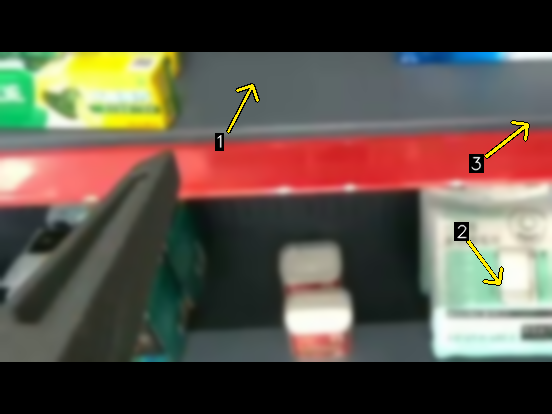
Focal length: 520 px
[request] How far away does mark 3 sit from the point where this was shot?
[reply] 13.7 in
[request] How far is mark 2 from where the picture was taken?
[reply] 25.2 in
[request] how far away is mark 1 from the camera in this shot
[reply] 17.0 in
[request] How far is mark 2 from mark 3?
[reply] 13.8 in
